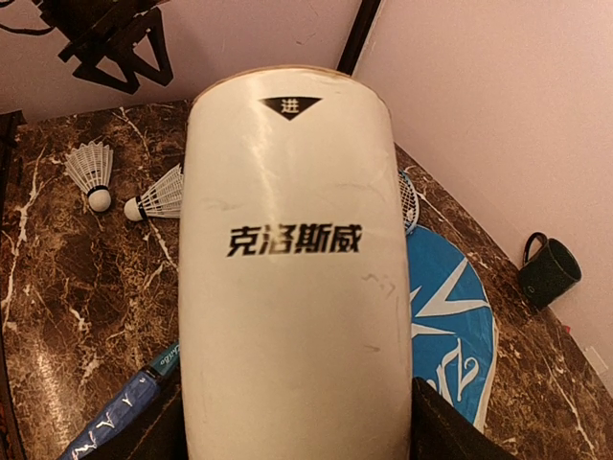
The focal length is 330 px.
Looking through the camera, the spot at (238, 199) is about 6.4 cm away.
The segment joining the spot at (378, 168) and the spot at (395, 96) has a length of 69.3 cm.
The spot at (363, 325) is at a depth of 6.3 cm.
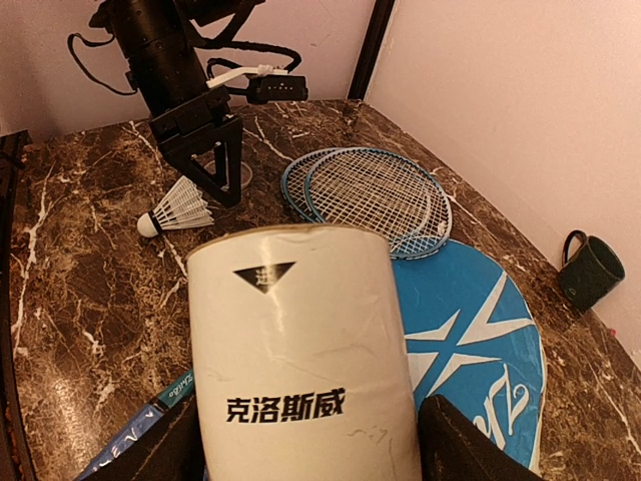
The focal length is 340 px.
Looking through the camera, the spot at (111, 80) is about 46.9 cm away.
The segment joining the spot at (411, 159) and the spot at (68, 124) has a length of 61.6 cm.
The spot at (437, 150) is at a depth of 66.0 cm.
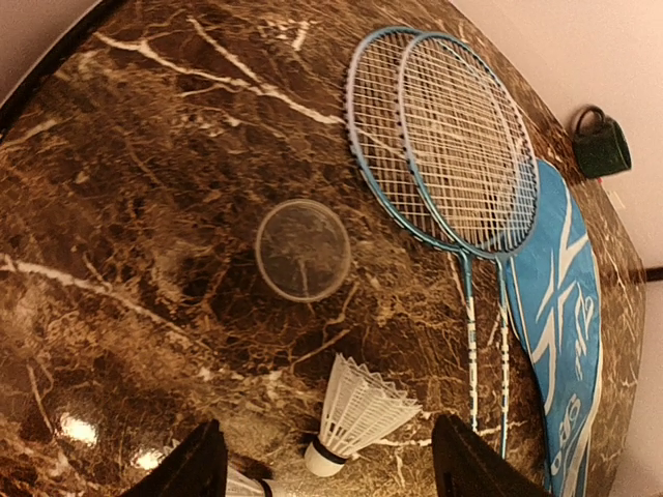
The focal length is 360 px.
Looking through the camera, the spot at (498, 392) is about 30.8 cm away.
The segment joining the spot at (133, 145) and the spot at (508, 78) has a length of 46.8 cm.
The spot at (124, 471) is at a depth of 16.0 cm.
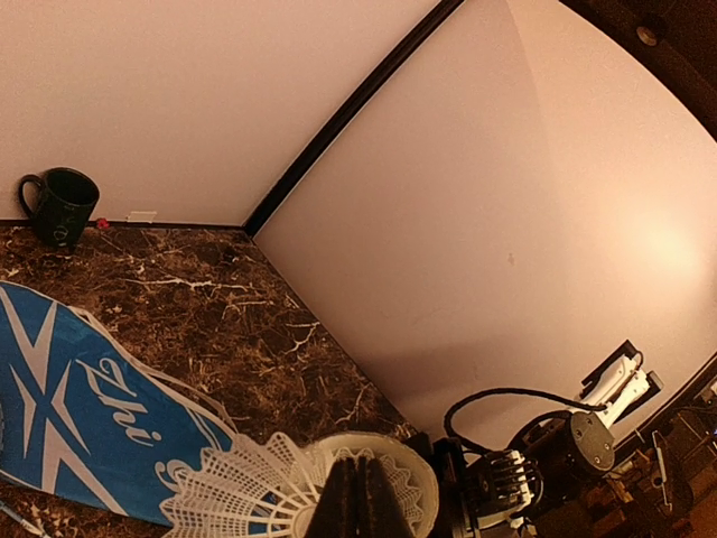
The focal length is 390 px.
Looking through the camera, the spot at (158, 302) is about 53.9 cm away.
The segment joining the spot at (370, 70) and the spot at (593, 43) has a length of 53.2 cm.
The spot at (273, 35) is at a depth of 55.7 cm.
